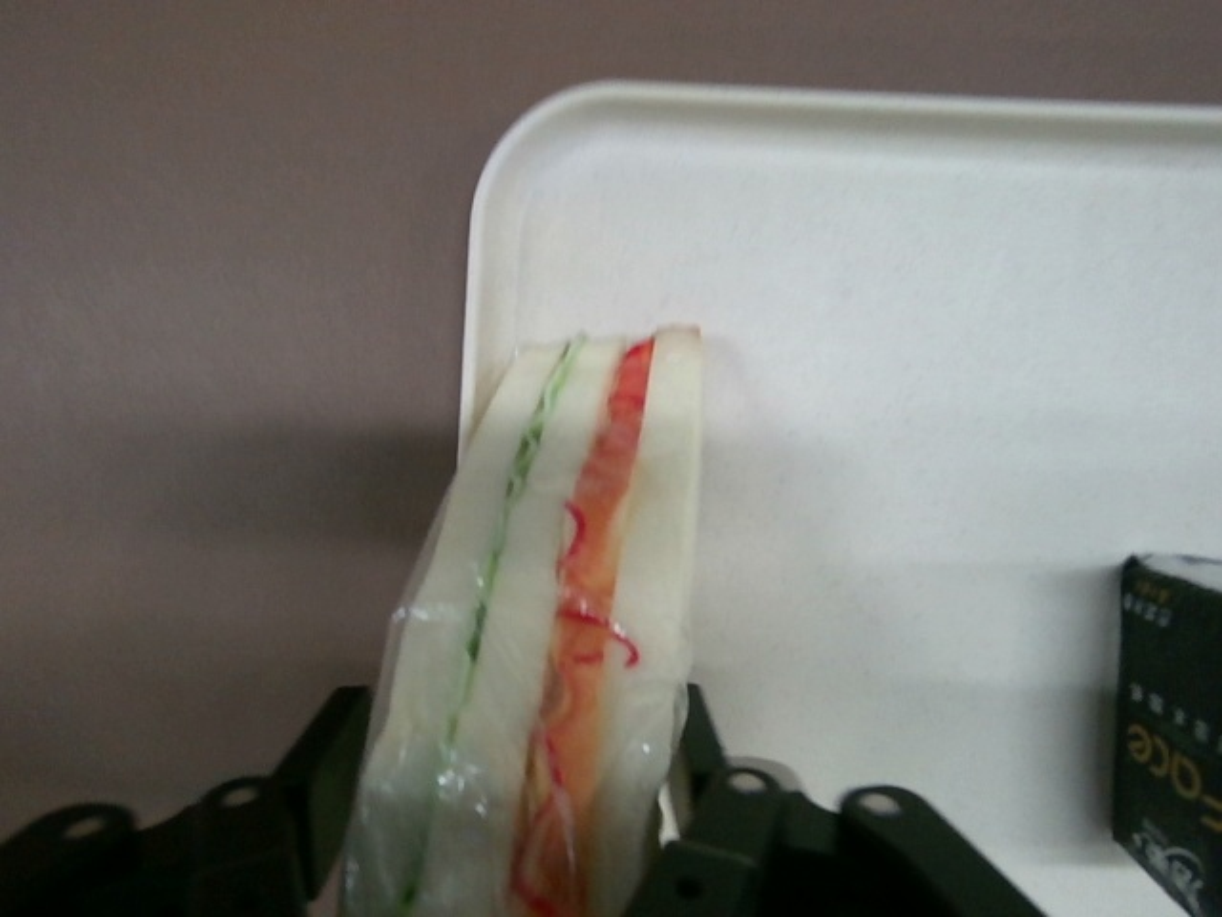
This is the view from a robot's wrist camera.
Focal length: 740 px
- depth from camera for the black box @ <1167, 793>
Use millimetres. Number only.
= 171
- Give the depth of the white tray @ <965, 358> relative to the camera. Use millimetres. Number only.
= 192
